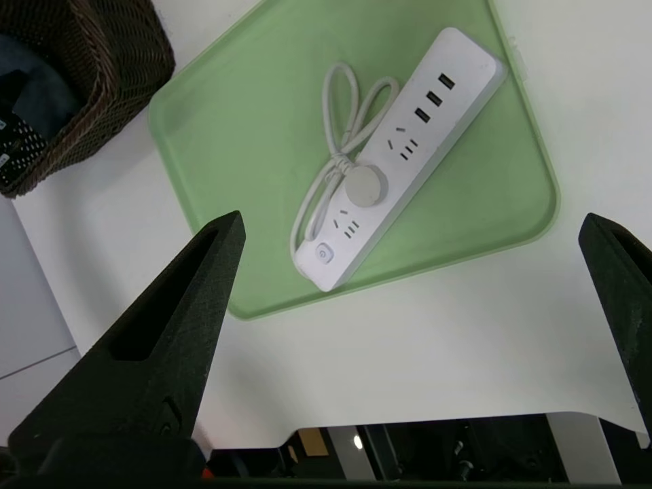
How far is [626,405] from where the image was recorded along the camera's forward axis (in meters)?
0.300

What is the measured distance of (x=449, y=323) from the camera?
1.218 feet

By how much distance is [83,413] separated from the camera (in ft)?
0.221

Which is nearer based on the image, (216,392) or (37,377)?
(216,392)

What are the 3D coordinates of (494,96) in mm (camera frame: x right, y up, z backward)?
(122, 107, -308)

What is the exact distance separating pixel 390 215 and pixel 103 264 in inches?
19.53

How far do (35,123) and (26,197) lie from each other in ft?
0.829

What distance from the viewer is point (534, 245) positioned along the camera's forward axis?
31.5cm

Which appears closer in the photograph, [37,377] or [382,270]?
[382,270]

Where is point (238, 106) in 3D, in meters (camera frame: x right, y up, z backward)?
(-0.086, 0.137, -0.450)

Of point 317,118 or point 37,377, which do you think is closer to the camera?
point 317,118

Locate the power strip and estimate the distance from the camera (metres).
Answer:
[403, 149], 0.324 metres

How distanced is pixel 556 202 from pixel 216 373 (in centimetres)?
46.3

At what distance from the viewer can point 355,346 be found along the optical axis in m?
0.438

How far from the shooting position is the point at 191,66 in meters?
0.461

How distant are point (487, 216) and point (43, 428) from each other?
31.4 cm

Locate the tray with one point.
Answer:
(240, 136)

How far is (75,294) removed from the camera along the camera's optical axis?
75.1 centimetres

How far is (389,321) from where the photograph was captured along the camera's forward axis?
1.336 feet
